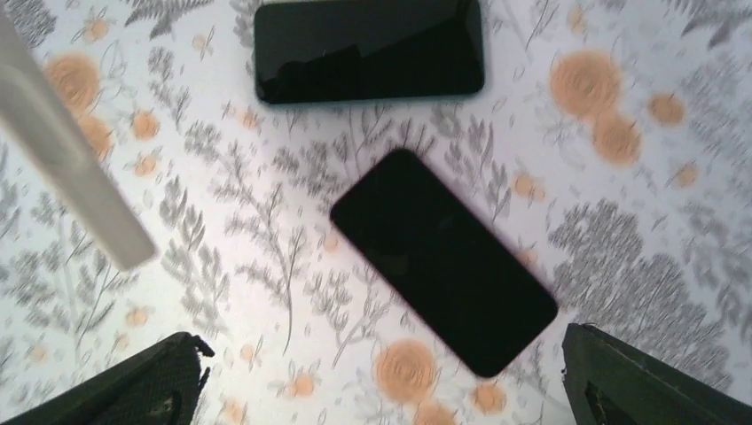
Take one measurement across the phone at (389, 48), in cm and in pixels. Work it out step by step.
True size ~ 14.5 cm
Opposite edges: (254, 54), (481, 44)
Size in the image = sqrt((481 - 254)**2 + (54 - 44)**2) = 227 px
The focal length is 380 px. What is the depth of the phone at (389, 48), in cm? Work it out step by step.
Depth = focal length * true size / size in the image = 380 * 14.5 / 227 = 24.3 cm
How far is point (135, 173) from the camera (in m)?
0.248
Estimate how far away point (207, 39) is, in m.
0.251
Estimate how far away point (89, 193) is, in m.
0.095
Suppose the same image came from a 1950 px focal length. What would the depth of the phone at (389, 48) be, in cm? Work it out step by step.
Depth = focal length * true size / size in the image = 1950 * 14.5 / 227 = 124.6 cm
